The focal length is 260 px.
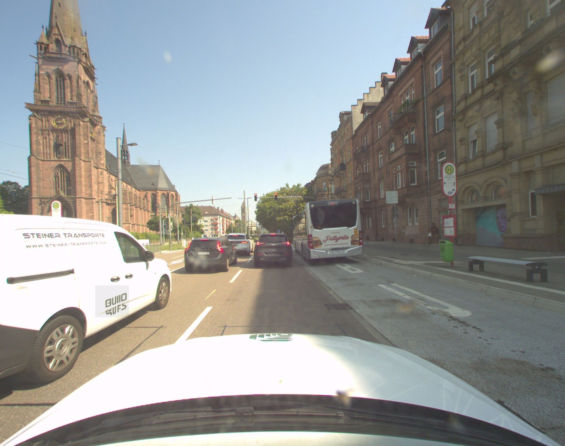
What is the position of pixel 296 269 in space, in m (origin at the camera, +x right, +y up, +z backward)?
(0.57, -2.04, -11.77)

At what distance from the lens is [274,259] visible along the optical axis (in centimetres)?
1199

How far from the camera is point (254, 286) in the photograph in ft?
25.4

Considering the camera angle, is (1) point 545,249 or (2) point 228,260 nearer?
(2) point 228,260

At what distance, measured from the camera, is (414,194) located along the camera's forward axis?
23.5 m

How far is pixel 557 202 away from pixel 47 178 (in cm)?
8261

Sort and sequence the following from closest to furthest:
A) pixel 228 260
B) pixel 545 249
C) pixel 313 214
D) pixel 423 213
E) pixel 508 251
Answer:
1. pixel 228 260
2. pixel 313 214
3. pixel 545 249
4. pixel 508 251
5. pixel 423 213

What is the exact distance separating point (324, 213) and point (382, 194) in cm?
2291

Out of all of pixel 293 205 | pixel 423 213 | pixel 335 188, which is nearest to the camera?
pixel 423 213

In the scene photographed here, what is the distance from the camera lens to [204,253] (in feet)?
34.5

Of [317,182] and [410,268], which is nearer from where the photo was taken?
[410,268]

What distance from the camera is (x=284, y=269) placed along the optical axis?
458 inches

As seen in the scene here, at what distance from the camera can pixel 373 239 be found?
112 feet

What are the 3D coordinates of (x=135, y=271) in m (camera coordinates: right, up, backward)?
(-2.53, -0.83, -4.36)

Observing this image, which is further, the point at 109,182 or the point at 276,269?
the point at 109,182

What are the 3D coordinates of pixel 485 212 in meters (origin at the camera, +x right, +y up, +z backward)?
(13.27, 0.66, -18.23)

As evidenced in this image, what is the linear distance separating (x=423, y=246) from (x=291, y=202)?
5141 cm

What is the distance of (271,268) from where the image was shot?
40.0 feet

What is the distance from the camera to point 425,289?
6.64 metres

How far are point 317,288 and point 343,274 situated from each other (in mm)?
2356

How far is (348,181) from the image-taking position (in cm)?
4471

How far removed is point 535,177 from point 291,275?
13522 millimetres

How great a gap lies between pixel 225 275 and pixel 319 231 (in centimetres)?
484
